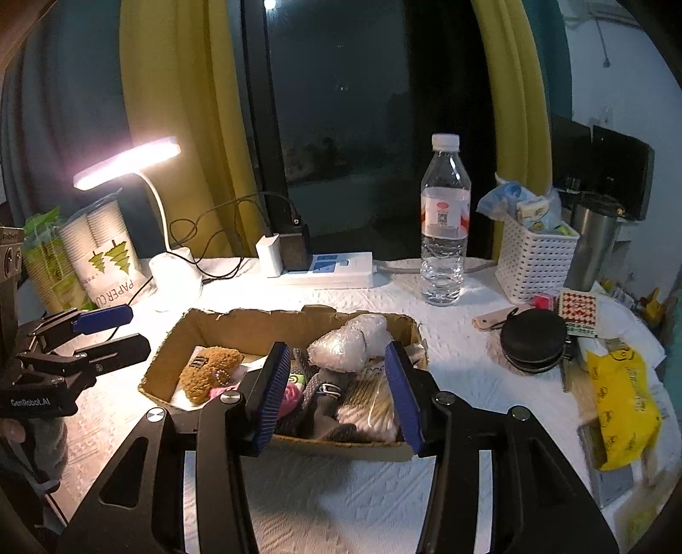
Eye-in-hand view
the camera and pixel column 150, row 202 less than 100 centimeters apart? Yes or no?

Yes.

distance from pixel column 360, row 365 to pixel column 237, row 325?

Close to 15.6 centimeters.

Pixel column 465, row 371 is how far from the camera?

Approximately 24.9 centimeters.

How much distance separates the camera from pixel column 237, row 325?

It's 28.2 centimeters away.

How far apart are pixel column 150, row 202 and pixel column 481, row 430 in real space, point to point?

Around 72.4 centimeters, point to point.

